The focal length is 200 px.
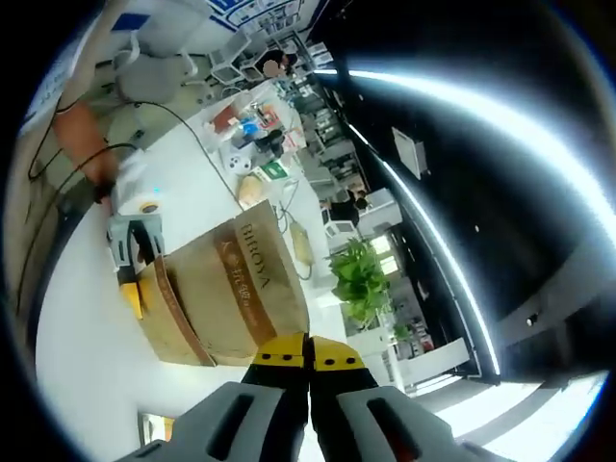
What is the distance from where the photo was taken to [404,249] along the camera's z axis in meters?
5.576

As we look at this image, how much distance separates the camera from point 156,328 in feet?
0.585

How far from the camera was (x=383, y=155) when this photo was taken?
488.5cm

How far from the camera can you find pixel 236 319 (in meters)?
0.130

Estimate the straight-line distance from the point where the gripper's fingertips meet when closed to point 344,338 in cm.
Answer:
101.8

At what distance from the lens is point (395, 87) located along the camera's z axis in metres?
2.866

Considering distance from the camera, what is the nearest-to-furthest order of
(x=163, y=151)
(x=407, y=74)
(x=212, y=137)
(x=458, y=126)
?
(x=163, y=151) → (x=212, y=137) → (x=458, y=126) → (x=407, y=74)

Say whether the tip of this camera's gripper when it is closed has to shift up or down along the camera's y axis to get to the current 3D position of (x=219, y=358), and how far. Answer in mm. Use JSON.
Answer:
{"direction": "down", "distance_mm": 58}

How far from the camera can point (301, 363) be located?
75mm

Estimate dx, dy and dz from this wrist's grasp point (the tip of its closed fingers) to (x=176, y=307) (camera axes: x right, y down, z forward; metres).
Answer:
(-0.146, 0.013, 0.027)

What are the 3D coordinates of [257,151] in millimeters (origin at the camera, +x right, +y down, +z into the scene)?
(-275, -395, 864)

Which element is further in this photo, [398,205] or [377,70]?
[398,205]

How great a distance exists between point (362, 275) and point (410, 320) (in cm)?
539.8

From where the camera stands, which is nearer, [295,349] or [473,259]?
[295,349]

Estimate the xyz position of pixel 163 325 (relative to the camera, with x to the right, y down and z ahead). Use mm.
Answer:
(-178, 103, 171)

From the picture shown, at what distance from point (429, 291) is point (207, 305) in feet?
19.111

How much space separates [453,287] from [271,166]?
4706 millimetres

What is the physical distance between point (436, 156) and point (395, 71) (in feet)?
5.446

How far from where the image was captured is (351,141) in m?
5.787

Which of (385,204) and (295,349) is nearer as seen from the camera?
(295,349)

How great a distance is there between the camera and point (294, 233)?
915mm

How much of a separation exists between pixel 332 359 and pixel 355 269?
0.704 m

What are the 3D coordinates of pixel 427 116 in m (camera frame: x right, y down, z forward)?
(1.784, -1.930, 2.524)

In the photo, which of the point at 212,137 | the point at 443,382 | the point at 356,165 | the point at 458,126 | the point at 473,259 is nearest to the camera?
the point at 212,137

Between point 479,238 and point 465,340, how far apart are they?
9.553ft

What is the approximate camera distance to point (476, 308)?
109.03 inches

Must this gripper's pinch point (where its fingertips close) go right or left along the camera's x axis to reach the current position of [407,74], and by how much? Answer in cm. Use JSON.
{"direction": "right", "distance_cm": 140.3}
